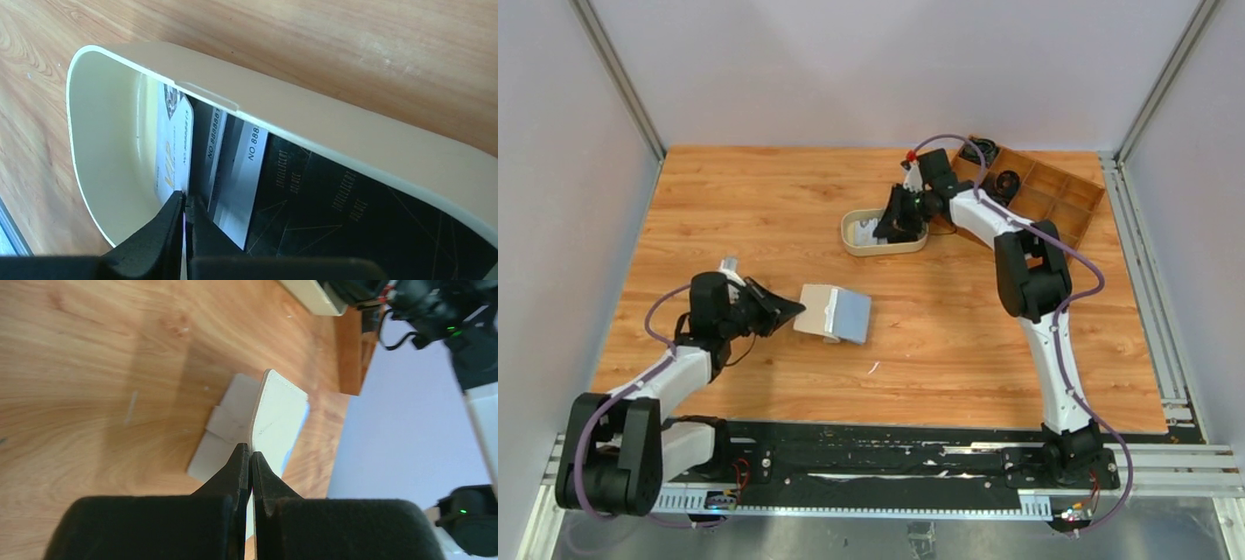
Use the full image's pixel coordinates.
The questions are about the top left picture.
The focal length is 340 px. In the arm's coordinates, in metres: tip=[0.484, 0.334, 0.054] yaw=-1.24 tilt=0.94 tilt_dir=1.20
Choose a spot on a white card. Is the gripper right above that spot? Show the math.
White card: at (173, 153)
Going straight down, the gripper lands at: (223, 184)
Offset right in the image ≈ -0.017 m
Offset up in the image ≈ 0.015 m
Image right, in the arm's axes = (cos(yaw), sin(yaw)) = (cos(-1.24), sin(-1.24)) = (0.325, -0.946)
Image up, in the arm's axes = (-sin(yaw), cos(yaw)) = (0.946, 0.325)
Move = offset right × image right + offset up × image up = -0.017 × (0.325, -0.946) + 0.015 × (0.946, 0.325) = (0.009, 0.021) m
Goal = tip + move = (0.484, 0.334) + (0.009, 0.021) = (0.493, 0.355) m
Distance to move = √(0.009² + 0.021²) = 0.023 m
Lined up (within 0.02 m)? 0.023 ≥ 0.02, so no
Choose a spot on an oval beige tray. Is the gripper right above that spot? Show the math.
Oval beige tray: at (356, 130)
Going straight down, the gripper lands at: (223, 184)
Offset right in the image ≈ 0.070 m
Offset up in the image ≈ 0.045 m
Image right, in the arm's axes = (cos(yaw), sin(yaw)) = (cos(-1.24), sin(-1.24)) = (0.325, -0.946)
Image up, in the arm's axes = (-sin(yaw), cos(yaw)) = (0.946, 0.325)
Move = offset right × image right + offset up × image up = 0.070 × (0.325, -0.946) + 0.045 × (0.946, 0.325) = (0.065, -0.052) m
Goal = tip + move = (0.484, 0.334) + (0.065, -0.052) = (0.549, 0.282) m
Distance to move = √(0.065² + (-0.052)²) = 0.083 m
Lined up (within 0.02 m)? 0.083 ≥ 0.02, so no
